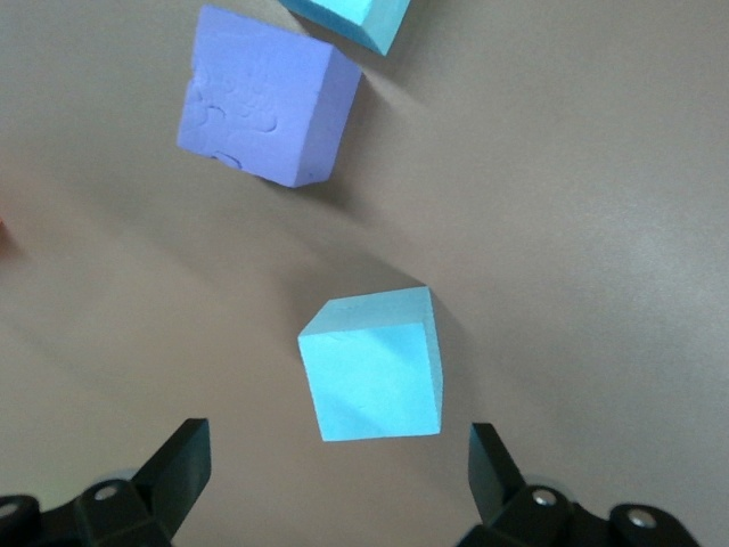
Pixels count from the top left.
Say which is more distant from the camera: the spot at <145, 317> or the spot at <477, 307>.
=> spot at <145, 317>
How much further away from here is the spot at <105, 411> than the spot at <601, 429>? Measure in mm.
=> 65
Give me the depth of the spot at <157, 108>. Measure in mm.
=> 255
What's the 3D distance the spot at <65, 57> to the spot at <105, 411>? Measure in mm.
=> 239
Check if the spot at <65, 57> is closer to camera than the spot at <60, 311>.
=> Yes.
